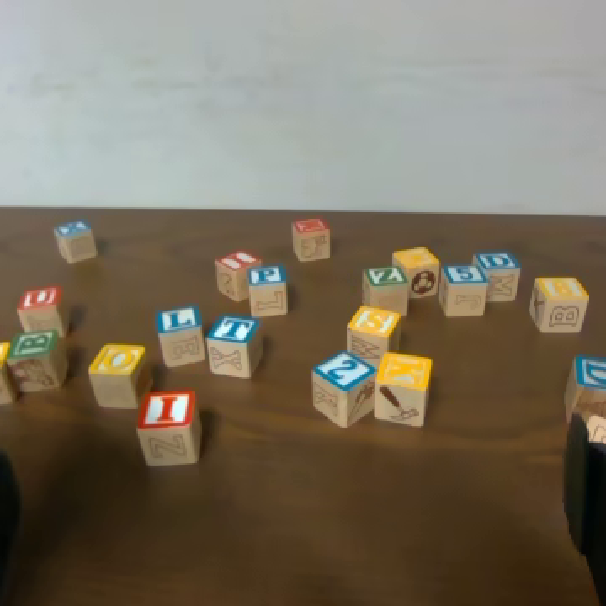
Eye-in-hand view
Input: If the arm reached for the image centre instead of the wooden cube near column 167, row 428, which way would it be off from the wooden cube near column 167, row 428, left or right?
Output: right
Input: To slide the wooden cube near column 167, row 428 away from the J-marked block near column 601, row 388, which way do I push it, left or right, from the camera's view?
Output: left
Input: To look directly at the J-marked block near column 601, row 388, should a person sharing the camera's viewpoint turn left or right?
Output: right
